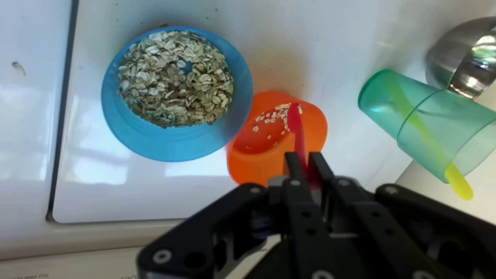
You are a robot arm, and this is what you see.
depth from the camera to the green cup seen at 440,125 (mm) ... 290
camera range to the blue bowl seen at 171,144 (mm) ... 268
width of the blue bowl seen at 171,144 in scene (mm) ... 120
